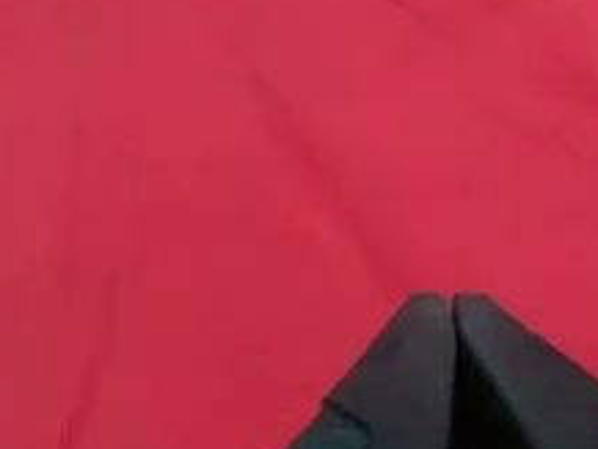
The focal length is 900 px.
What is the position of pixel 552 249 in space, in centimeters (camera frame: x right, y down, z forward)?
(5.2, 0.5, 18.1)

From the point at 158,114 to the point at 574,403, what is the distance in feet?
0.526

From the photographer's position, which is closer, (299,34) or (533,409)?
(533,409)

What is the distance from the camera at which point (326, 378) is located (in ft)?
0.581

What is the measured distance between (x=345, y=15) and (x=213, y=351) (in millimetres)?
92

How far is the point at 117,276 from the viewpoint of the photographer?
19.8 cm

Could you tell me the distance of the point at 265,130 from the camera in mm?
210

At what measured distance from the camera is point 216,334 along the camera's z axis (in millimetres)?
187

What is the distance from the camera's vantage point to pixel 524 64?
0.205 metres

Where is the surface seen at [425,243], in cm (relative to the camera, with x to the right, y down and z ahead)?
(2.7, 0.4, 18.7)

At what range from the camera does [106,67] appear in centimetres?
23.0

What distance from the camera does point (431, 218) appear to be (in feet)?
0.623

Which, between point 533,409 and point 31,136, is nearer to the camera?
point 533,409

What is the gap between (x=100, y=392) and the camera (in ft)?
0.607

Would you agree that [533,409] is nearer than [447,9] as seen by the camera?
Yes

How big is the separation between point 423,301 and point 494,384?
0.075ft

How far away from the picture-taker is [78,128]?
0.727 feet

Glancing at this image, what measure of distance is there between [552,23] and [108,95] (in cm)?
11.0

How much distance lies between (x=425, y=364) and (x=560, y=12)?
0.501 feet

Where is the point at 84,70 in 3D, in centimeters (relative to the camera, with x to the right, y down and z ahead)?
(-5.4, -3.9, 23.1)

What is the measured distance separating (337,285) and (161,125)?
0.204 ft
